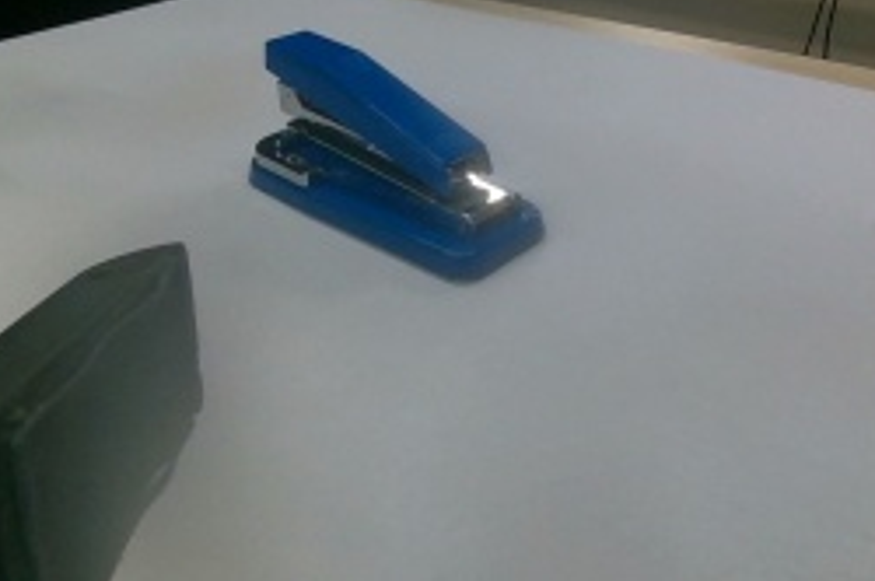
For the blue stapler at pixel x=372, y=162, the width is 5.7 cm.
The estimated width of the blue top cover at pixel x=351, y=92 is 2.8 cm.
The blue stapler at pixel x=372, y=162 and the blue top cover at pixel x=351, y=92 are 2.8 cm apart.
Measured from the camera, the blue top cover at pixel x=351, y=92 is 29.0 cm away.
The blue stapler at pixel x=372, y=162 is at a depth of 29.7 cm.
